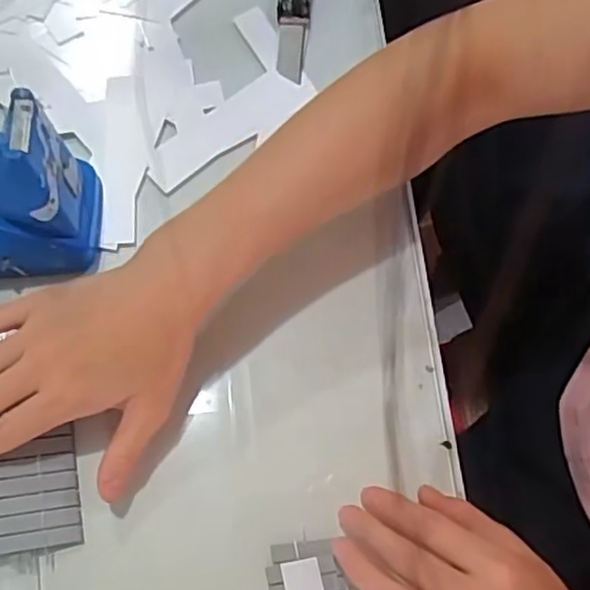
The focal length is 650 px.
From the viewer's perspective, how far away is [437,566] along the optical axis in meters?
0.323

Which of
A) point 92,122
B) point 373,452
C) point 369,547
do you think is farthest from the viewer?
point 92,122

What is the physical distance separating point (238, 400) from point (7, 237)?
0.554ft

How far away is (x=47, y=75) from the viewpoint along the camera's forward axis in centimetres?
46.9

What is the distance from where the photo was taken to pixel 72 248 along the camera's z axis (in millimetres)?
406

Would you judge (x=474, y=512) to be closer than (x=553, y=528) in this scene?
Yes

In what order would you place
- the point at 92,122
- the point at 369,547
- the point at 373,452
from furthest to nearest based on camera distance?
the point at 92,122, the point at 373,452, the point at 369,547

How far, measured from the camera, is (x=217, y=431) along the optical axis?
39.0 cm

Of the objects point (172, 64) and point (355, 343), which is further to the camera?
point (172, 64)

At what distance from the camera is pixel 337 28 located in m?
0.511

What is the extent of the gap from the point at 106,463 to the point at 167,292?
10.0 centimetres

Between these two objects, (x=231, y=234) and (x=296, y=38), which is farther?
(x=296, y=38)

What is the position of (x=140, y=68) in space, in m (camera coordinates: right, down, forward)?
(-0.111, -0.158, 0.483)

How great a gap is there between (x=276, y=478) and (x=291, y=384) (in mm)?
58

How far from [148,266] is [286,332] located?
0.106 meters

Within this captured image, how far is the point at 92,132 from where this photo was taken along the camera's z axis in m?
0.456

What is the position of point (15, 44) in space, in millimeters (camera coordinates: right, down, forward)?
(-201, -177, 482)

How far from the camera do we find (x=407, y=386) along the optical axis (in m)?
0.401

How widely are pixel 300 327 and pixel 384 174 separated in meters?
0.105

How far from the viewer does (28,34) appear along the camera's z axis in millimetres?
486

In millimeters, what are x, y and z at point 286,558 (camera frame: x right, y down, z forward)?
(-5, 148, 352)

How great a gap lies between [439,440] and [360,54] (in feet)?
0.980

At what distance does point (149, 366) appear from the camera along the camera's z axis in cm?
34.5
